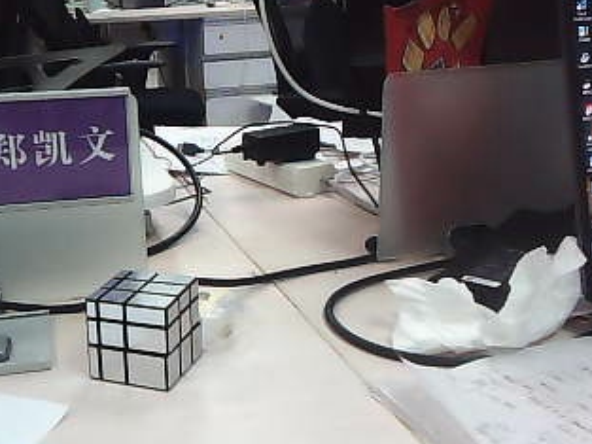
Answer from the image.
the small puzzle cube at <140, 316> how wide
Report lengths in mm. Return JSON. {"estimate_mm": 74}
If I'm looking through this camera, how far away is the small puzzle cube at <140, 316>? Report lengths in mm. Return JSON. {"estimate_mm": 534}
